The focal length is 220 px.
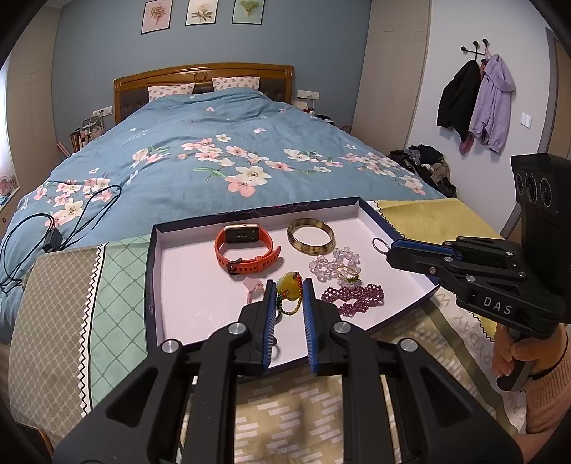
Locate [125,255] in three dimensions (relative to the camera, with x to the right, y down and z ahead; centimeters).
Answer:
(-20.4, 3.2, 21.9)

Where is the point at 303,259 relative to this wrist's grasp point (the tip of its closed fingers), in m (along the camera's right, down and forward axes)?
(0.019, 0.000, 0.126)

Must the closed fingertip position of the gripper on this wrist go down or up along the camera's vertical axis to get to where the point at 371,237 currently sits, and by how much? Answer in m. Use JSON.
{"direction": "up", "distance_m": 0.024}

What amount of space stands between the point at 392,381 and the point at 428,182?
5.406 feet

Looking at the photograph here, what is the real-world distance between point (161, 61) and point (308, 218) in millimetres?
2274

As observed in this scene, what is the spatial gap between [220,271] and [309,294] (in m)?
0.148

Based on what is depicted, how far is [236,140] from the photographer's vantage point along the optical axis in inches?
32.16

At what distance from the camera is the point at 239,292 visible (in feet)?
0.687

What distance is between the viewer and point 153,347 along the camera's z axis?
127 millimetres

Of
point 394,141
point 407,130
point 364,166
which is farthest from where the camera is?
point 394,141

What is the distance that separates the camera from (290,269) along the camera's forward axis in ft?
0.793

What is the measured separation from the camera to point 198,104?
4.577 ft

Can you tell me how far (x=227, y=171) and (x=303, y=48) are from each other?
6.992 feet

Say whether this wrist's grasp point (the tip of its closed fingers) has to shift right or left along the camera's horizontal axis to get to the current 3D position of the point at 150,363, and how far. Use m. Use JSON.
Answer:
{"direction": "left", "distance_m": 0.047}

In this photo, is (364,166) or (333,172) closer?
(333,172)

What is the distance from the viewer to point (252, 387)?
0.140m

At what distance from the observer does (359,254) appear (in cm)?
27.4

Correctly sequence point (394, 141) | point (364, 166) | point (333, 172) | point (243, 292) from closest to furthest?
point (243, 292), point (333, 172), point (364, 166), point (394, 141)

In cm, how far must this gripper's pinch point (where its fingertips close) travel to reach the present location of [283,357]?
8.0

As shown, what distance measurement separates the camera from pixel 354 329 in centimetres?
7.7

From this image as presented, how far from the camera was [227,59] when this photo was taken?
1592 millimetres

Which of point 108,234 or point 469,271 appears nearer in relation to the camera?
point 469,271

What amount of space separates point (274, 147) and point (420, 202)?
24.88 inches

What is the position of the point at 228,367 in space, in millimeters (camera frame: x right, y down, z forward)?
(-19, 44, 59)

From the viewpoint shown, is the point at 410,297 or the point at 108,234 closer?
the point at 410,297

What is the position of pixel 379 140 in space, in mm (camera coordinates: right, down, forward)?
(987, -962, 2079)

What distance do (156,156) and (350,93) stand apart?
2.432 meters
